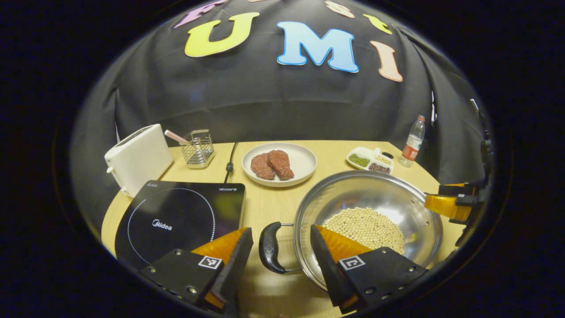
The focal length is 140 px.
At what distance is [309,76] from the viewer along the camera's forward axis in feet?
1.59

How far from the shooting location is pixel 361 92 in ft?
1.72

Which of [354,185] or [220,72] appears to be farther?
[220,72]

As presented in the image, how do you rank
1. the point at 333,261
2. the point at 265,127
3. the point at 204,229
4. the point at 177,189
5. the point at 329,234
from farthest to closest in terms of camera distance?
1. the point at 265,127
2. the point at 177,189
3. the point at 204,229
4. the point at 329,234
5. the point at 333,261

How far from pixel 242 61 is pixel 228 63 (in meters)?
0.06

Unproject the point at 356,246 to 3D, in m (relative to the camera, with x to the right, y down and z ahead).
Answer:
(0.065, 0.084, 0.090)

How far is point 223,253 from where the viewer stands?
0.288 feet

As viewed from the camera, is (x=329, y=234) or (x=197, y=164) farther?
(x=197, y=164)

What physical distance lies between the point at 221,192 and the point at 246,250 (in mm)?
165

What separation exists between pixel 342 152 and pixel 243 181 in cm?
38.2

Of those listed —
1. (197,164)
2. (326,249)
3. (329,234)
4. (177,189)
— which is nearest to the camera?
(326,249)

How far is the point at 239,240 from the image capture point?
4.55 inches

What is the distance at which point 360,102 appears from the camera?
21.75 inches

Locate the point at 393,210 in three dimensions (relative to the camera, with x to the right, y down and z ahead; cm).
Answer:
(24.3, 12.1, 22.0)

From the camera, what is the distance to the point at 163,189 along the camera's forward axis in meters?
0.24

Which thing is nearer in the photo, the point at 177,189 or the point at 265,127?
the point at 177,189

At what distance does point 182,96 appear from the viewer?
1.460 feet

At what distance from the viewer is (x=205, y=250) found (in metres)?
0.09

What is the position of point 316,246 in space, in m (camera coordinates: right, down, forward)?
(0.034, 0.093, 0.113)

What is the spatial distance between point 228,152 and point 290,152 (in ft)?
0.78

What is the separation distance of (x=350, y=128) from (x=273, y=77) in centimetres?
45.2

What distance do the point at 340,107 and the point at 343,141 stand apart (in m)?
0.19

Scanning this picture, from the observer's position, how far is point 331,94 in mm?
538
